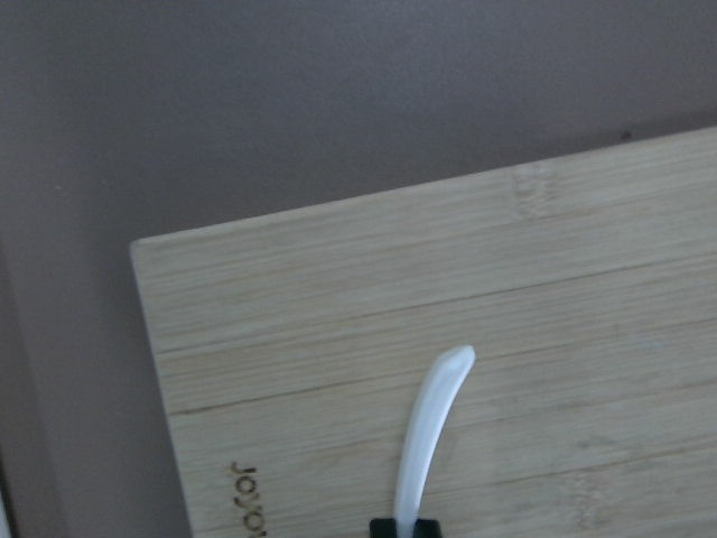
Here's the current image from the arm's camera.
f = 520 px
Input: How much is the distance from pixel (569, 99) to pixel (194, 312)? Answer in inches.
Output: 6.3 in.
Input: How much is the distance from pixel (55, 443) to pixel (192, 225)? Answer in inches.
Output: 3.9 in.
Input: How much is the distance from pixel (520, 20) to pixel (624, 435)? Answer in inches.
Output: 6.1 in.
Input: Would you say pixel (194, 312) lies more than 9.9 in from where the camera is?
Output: No.
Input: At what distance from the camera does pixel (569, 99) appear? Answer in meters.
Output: 0.192 m.
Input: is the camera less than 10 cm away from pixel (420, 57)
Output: No.
